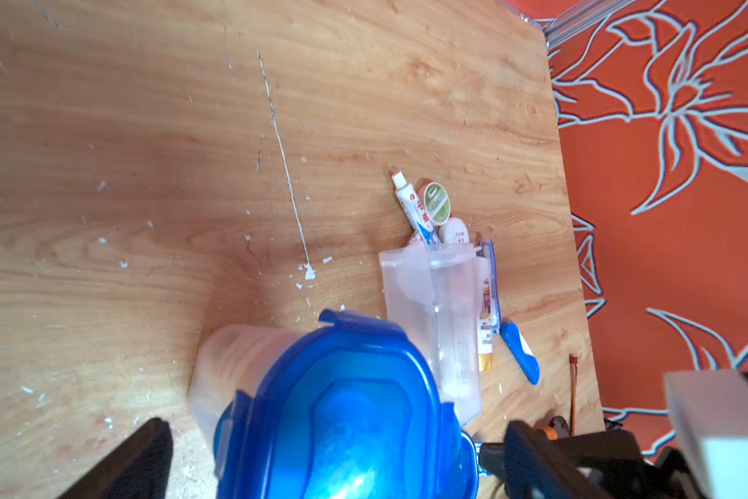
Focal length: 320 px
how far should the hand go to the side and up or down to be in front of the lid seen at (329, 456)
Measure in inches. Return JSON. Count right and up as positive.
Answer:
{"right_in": -0.2, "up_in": -0.7}
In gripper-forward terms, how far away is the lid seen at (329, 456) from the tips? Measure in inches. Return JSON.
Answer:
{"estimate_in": 0.2}
